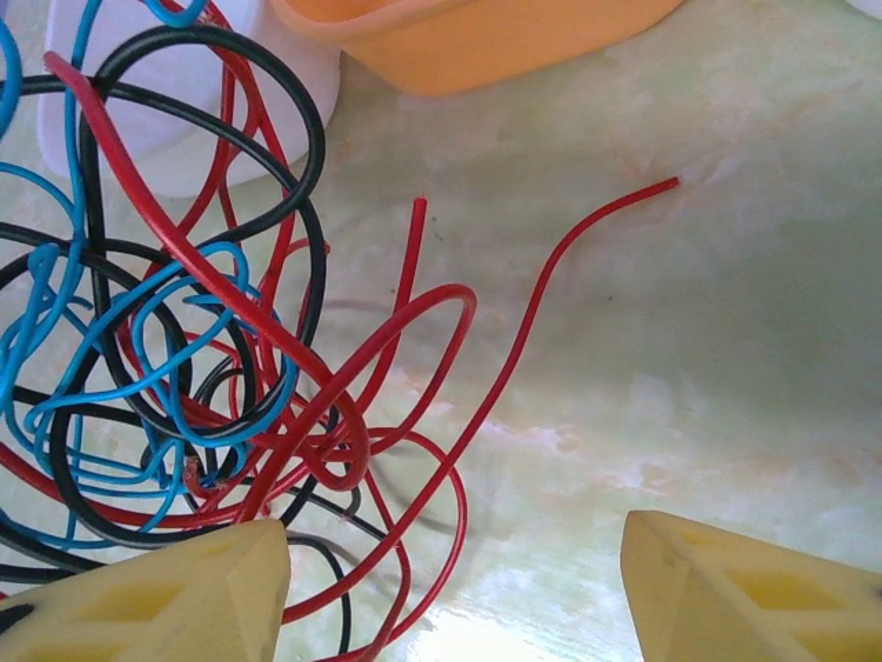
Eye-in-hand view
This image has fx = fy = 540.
Q1. gripper-frame offset to the orange tub at (430,47), in centimeters? Round it. Just the number. Use signs: + is right and up and forward.
A1. -1, +8, +14

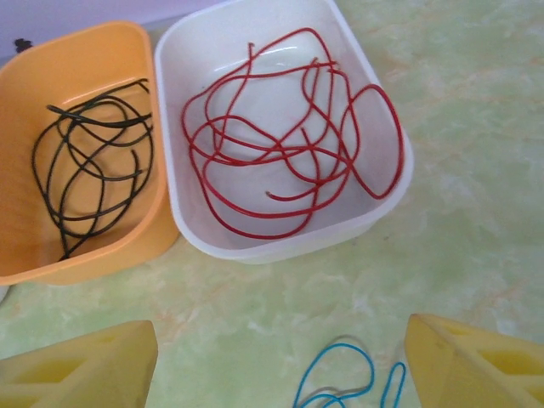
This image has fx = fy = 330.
Q2. gripper-frame offset to the white plastic tub at (205,44), in centimeters? Round it. Just the number. Positive means right and up and forward.
A2. -7, +8, +29

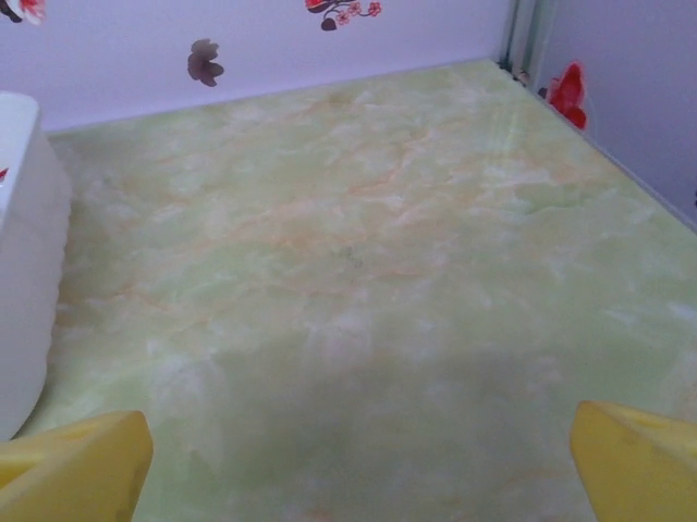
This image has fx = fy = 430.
Q3. gripper-frame offset to the white tub at (35,187), in centimeters? Round it. Just the number. Count right and up and forward as positive.
A3. -17, +2, +15

